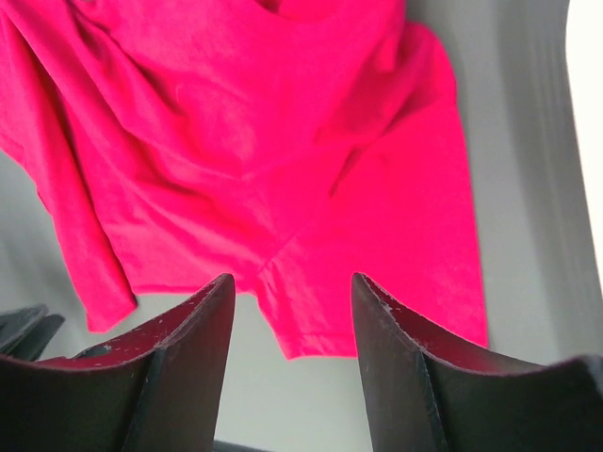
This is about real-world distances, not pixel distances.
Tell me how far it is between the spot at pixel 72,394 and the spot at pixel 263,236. The estimated distance from the spot at pixel 263,236 to the spot at pixel 72,394 is 0.255 m.
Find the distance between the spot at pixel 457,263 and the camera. The spot at pixel 457,263 lies at roughly 0.244 m from the camera.
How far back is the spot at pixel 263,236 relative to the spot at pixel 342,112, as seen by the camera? Depth-wise, the spot at pixel 263,236 exceeds the spot at pixel 342,112 by 0.070 m.
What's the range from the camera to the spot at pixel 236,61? The distance between the lens and the spot at pixel 236,61 is 0.253 m.
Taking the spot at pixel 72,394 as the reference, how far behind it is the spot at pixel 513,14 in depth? The camera's distance to the spot at pixel 513,14 is greater than its distance to the spot at pixel 72,394 by 0.151 m.
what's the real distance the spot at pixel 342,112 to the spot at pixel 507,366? Measured point to point, the spot at pixel 342,112 and the spot at pixel 507,366 are 0.193 m apart.
